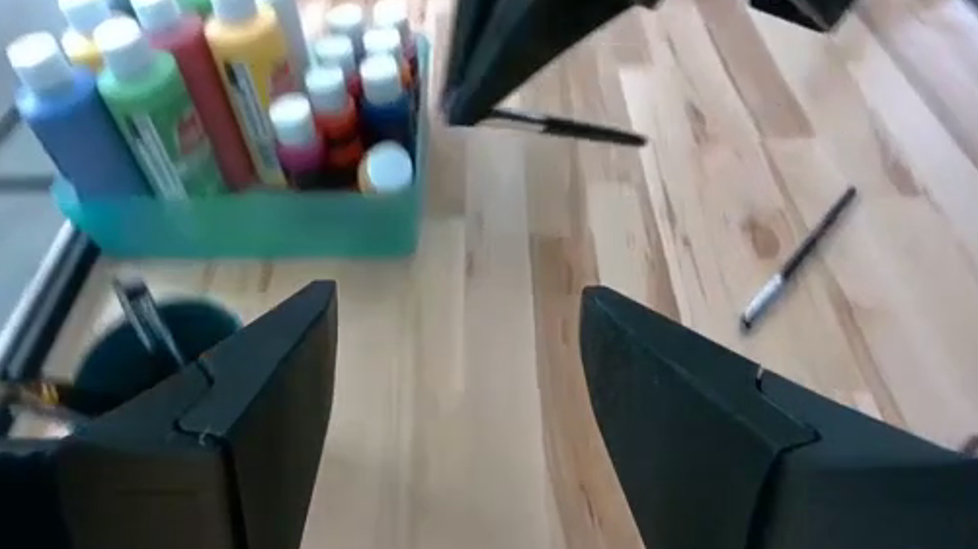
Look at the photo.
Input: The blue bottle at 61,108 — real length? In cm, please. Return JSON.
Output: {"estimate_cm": 10.8}
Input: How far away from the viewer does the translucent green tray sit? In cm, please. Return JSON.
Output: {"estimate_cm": 42.4}
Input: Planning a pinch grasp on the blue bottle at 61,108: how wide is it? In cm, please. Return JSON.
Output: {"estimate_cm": 4.6}
